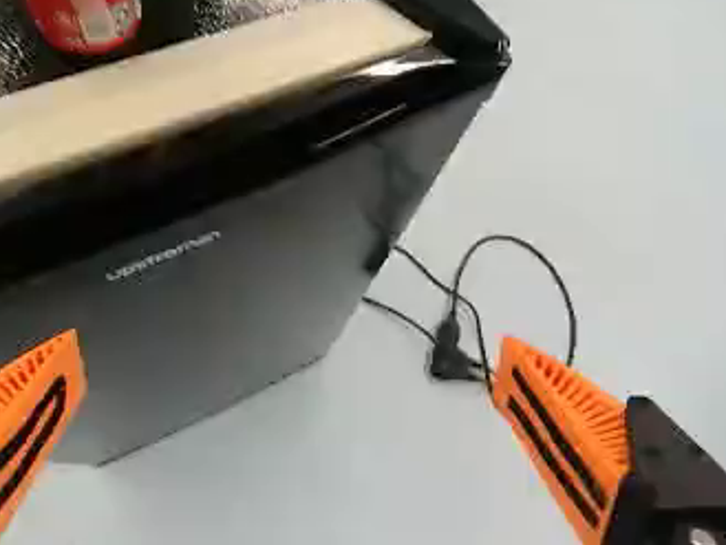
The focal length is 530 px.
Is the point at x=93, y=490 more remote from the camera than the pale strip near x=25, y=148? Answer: Yep
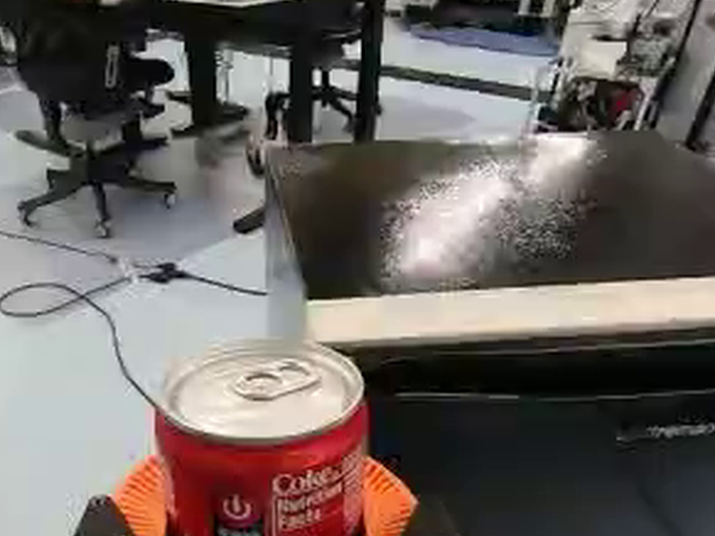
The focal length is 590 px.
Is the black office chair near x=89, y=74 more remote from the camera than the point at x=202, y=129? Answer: Nope
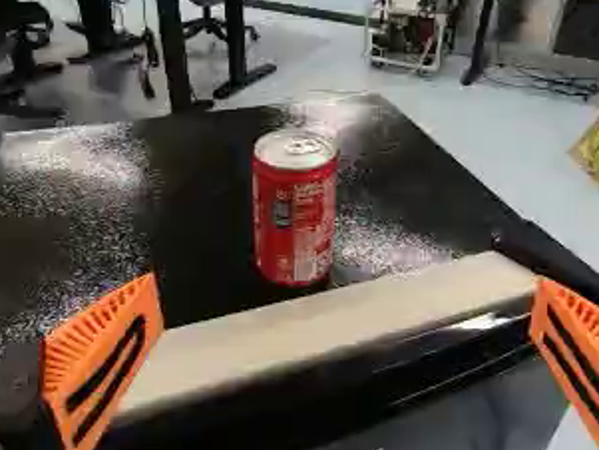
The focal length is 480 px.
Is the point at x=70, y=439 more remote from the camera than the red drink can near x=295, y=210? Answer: Nope
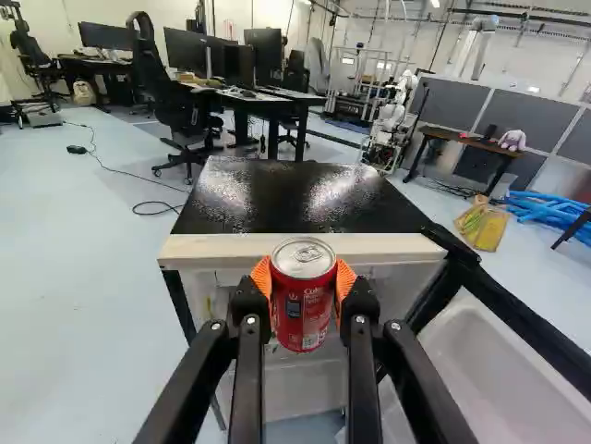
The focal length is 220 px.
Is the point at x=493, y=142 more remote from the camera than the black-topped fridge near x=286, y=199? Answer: Yep
